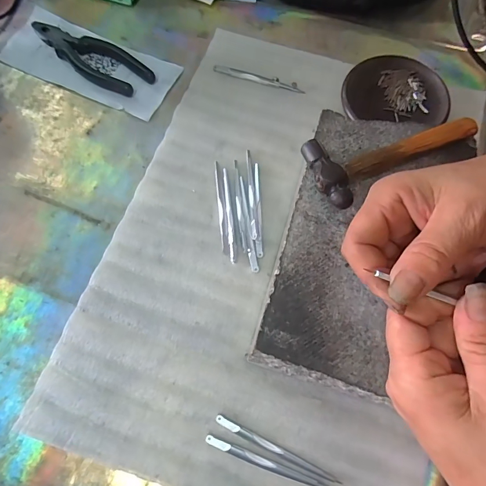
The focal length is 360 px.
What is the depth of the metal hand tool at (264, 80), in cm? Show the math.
Edge pixels: (213, 69), (302, 89)
Real size across the line of sight: about 10.5 cm
Size in pixels = sqrt((302 - 213)^2 + (89 - 69)^2) = 91 px
Distance = focal length * real size / size in pixels = 360 * 10.5 / 91 = 41.5 cm
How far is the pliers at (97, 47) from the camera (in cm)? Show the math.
Edge pixels: (31, 23), (153, 83)
Real size across the line of sight: about 16.0 cm
Size in pixels = sqrt((153 - 31)^2 + (83 - 23)^2) = 136 px
Distance = focal length * real size / size in pixels = 360 * 16.0 / 136 = 42.4 cm
